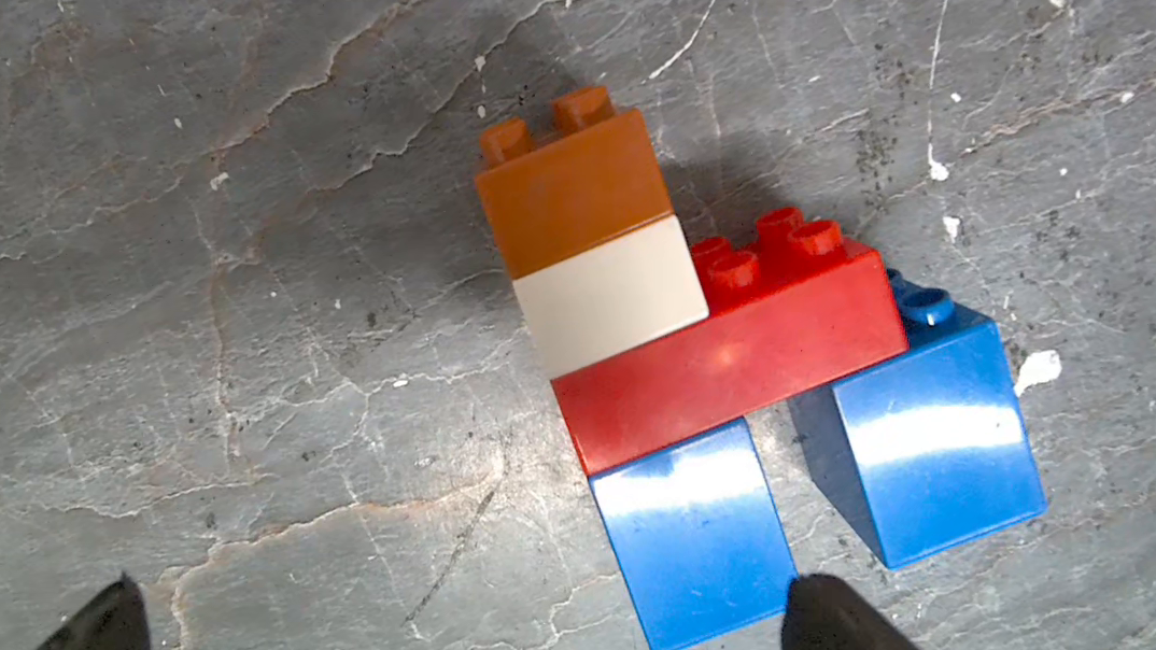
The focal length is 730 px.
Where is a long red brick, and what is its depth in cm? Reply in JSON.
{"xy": [732, 356], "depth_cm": 13.1}
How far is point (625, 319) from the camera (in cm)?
13.0
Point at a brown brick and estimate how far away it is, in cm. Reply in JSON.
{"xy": [568, 178], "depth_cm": 12.7}
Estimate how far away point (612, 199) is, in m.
0.127
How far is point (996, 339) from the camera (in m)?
0.130
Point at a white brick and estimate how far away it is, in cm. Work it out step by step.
Location: (610, 294)
Edge pixels: (528, 331), (692, 264)
Span in pixels = sqrt((692 - 528)**2 + (331 - 264)**2) = 177 px
Real span ~ 3.1 cm
Distance = focal length * real span / span in pixels = 730 * 3.1 / 177 = 12.8 cm
